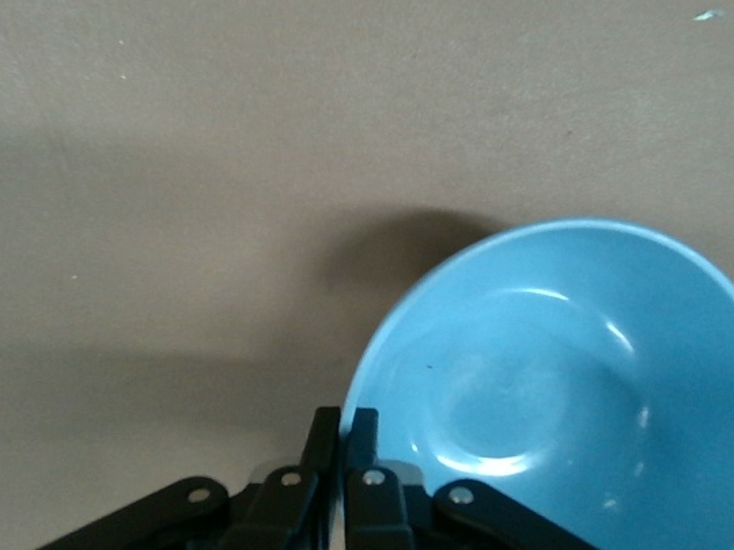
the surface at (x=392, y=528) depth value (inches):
3.7
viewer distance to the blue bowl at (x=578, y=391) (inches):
7.4
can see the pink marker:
0.
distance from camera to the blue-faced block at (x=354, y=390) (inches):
Not in the image.
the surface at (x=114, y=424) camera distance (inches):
7.4
